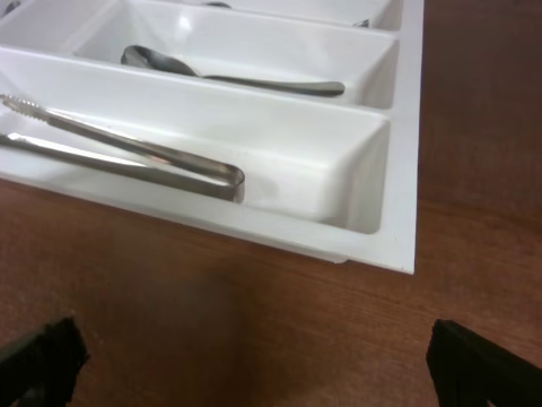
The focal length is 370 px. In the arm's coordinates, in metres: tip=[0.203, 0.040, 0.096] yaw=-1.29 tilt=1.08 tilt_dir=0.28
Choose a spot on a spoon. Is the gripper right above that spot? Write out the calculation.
Spoon: at (140, 57)
Spot straight below the gripper: (250, 406)
Offset right in the image ≈ -0.097 m
Offset up in the image ≈ 0.258 m
Image right, in the arm's axes = (cos(yaw), sin(yaw)) = (cos(-1.29), sin(-1.29)) = (0.277, -0.961)
Image up, in the arm's axes = (-sin(yaw), cos(yaw)) = (0.961, 0.277)
Move = offset right × image right + offset up × image up = -0.097 × (0.277, -0.961) + 0.258 × (0.961, 0.277) = (0.221, 0.165) m
Target = tip + move = (0.203, 0.040) + (0.221, 0.165) = (0.424, 0.205) m
Length of the move = √(0.221² + 0.165²) = 0.276 m
Lined up (within 0.02 m)? 0.276 ≥ 0.02, so no
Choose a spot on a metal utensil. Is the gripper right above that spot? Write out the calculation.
Metal utensil: at (218, 180)
Spot straight below the gripper: (250, 406)
Offset right in the image ≈ -0.024 m
Offset up in the image ≈ 0.140 m
Image right, in the arm's axes = (cos(yaw), sin(yaw)) = (cos(-1.29), sin(-1.29)) = (0.277, -0.961)
Image up, in the arm's axes = (-sin(yaw), cos(yaw)) = (0.961, 0.277)
Move = offset right × image right + offset up × image up = -0.024 × (0.277, -0.961) + 0.140 × (0.961, 0.277) = (0.128, 0.062) m
Target = tip + move = (0.203, 0.040) + (0.128, 0.062) = (0.331, 0.102) m
Length of the move = √(0.128² + 0.062²) = 0.142 m
Lined up (within 0.02 m)? 0.142 ≥ 0.02, so no
